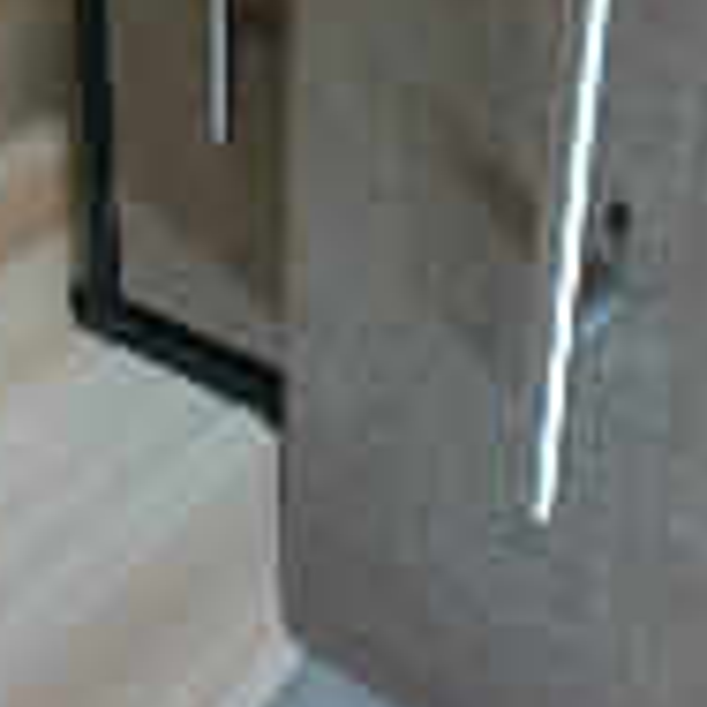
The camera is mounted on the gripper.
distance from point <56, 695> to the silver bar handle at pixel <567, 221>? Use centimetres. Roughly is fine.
The real-world distance between point <56, 695> and the silver bar handle at pixel <567, 221> is approximately 47 centimetres.
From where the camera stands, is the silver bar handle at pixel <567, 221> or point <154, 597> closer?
In the depth comparison of the silver bar handle at pixel <567, 221> and point <154, 597>, the closer one is the silver bar handle at pixel <567, 221>.
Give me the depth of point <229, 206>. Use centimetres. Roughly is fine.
The distance between the lens and point <229, 206> is 47 centimetres.
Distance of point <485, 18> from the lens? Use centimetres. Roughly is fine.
Seen from the camera, point <485, 18> lies at a depth of 24 centimetres.
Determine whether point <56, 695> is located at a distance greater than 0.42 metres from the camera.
Yes
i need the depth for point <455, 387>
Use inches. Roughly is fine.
Point <455, 387> lies at roughly 11 inches from the camera.
